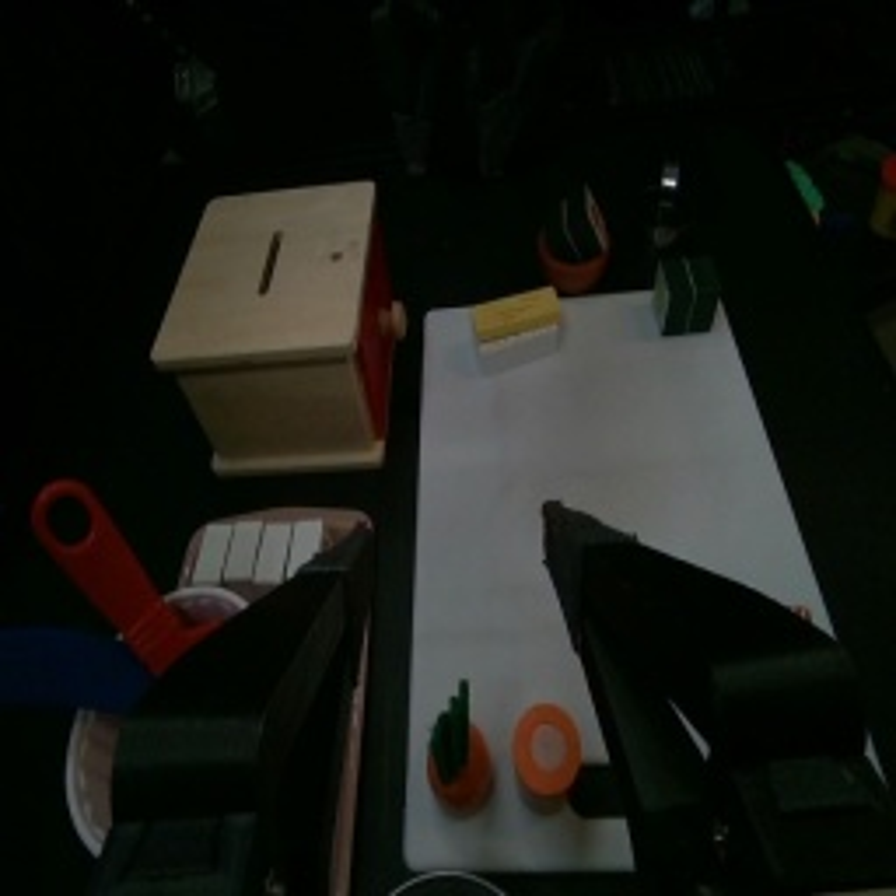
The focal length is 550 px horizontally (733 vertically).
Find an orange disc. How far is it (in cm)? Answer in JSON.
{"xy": [544, 747], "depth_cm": 27.0}
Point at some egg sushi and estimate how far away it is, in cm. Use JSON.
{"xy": [516, 323], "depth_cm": 40.3}
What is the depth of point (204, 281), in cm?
36.8
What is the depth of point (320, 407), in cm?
36.7
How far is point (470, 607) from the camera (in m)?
0.342
